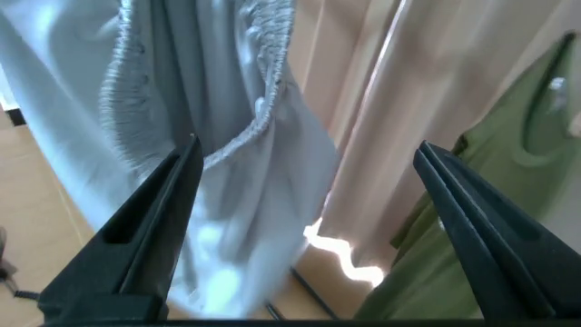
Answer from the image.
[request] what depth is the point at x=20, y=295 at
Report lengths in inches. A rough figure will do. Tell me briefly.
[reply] The point at x=20, y=295 sits 38 inches from the camera.
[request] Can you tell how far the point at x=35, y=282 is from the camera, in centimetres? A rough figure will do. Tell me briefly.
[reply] Seen from the camera, the point at x=35, y=282 lies at a depth of 100 centimetres.
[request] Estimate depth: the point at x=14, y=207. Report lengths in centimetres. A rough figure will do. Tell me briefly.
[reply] The point at x=14, y=207 sits 118 centimetres from the camera.
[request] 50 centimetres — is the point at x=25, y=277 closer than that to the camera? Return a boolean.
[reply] False
